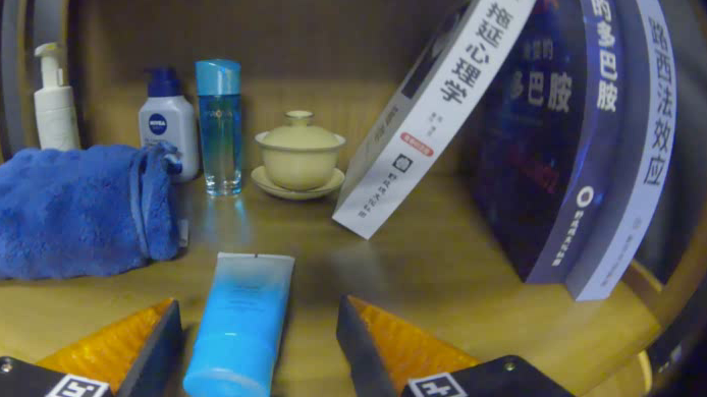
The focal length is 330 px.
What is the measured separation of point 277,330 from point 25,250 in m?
0.15

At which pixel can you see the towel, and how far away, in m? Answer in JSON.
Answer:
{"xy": [58, 212], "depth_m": 0.126}

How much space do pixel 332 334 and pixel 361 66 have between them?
0.31 m

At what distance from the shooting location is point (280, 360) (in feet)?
0.42

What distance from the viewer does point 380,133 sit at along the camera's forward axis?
0.28 meters

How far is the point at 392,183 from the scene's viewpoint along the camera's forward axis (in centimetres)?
22.0

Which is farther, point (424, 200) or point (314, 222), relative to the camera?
point (424, 200)

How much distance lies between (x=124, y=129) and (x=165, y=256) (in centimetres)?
26.1

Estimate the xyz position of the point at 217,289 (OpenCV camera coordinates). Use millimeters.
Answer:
(-58, 48, 134)

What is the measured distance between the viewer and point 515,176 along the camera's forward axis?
240 mm

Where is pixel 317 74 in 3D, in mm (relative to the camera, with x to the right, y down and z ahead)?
(-34, -153, 336)

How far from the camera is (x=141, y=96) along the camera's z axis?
0.31 meters

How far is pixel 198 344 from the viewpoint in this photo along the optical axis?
10.2 centimetres

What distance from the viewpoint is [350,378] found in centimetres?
12.4

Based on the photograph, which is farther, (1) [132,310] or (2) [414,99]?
(2) [414,99]

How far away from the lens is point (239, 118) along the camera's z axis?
274mm

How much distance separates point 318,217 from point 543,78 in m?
0.21

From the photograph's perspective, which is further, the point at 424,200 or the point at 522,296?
the point at 424,200
